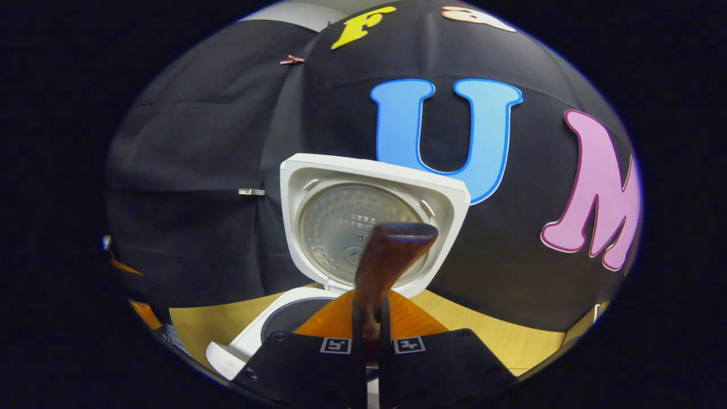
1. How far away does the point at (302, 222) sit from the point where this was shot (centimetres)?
23
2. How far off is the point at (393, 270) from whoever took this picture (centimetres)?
9
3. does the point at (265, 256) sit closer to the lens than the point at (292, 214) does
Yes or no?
no
